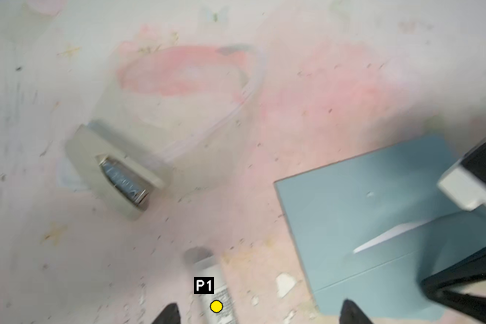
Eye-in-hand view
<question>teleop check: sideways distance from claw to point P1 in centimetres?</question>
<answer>left: 3</answer>
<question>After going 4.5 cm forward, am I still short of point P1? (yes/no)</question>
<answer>Yes</answer>
